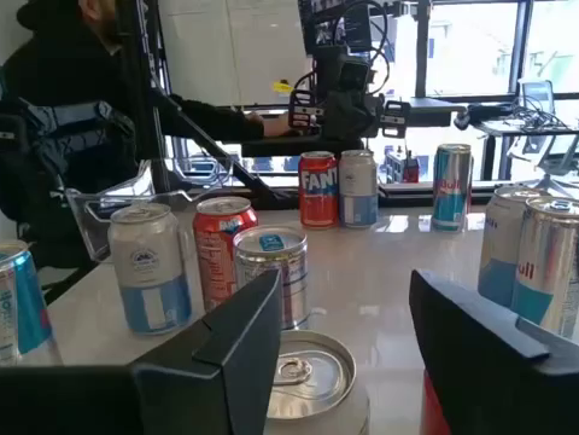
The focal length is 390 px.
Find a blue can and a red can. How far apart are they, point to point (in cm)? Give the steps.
Blue can: at (454, 162), depth ≈ 59.4 cm
Red can: at (320, 192), depth ≈ 63.5 cm
Gap across the image ≈ 20.7 cm
Depth gap = 63.5 − 59.4 = 4.1 cm
Straight-line distance = √(gap across the image² + depth gap²) = √(20.7² + 4.1²) = 21.1 cm
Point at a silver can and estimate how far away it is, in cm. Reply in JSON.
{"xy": [561, 218], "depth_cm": 31.0}
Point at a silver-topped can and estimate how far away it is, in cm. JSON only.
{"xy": [272, 245], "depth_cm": 26.8}
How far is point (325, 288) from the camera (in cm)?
47.7
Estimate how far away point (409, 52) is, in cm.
272.1
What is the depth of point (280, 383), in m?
0.157
